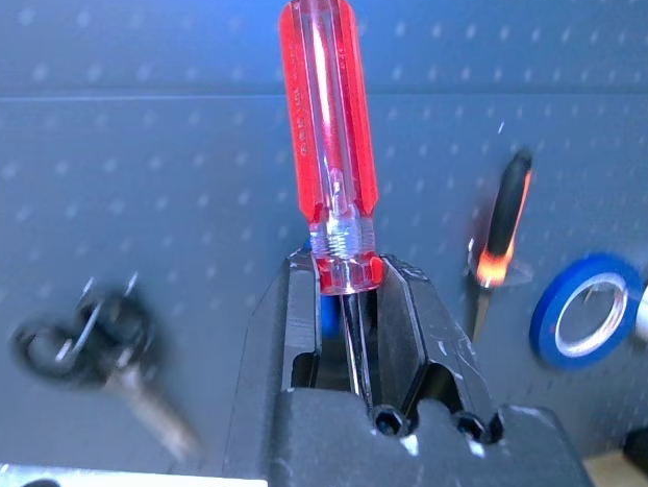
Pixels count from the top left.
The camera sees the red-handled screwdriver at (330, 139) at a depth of 0.118 m.
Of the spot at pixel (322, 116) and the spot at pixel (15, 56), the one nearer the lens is the spot at pixel (322, 116).
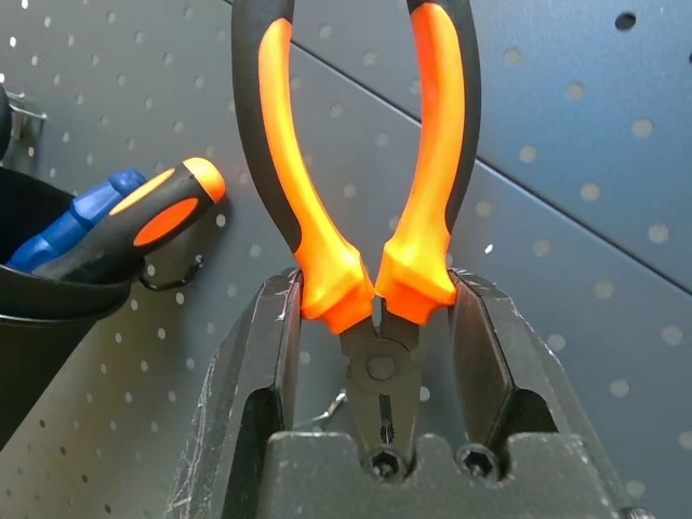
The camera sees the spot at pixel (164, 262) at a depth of 0.227 m.
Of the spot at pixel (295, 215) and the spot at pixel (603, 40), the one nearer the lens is the spot at pixel (295, 215).
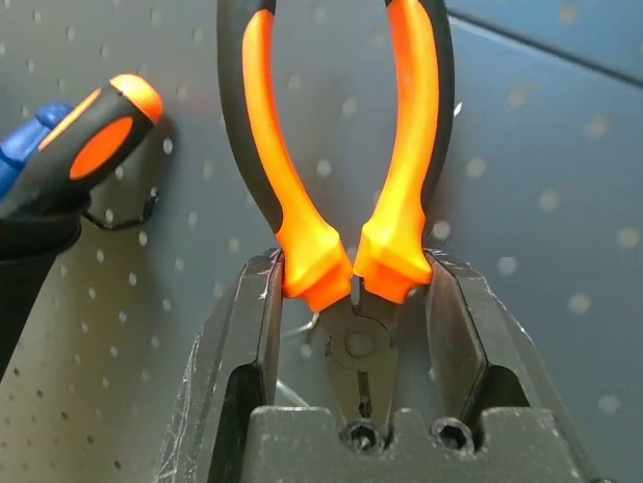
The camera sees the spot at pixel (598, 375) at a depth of 0.129 m.
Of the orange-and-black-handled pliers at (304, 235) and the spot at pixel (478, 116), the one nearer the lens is the orange-and-black-handled pliers at (304, 235).
